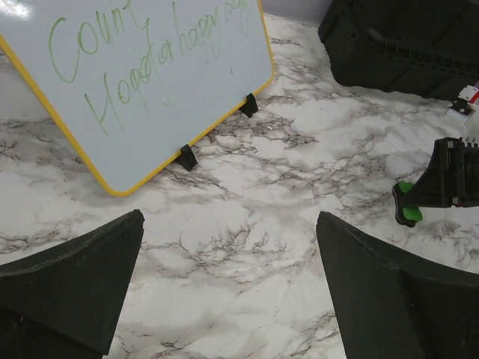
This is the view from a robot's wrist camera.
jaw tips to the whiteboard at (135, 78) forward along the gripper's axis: 21.9 centimetres
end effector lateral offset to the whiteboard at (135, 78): Left: 11.2 centimetres
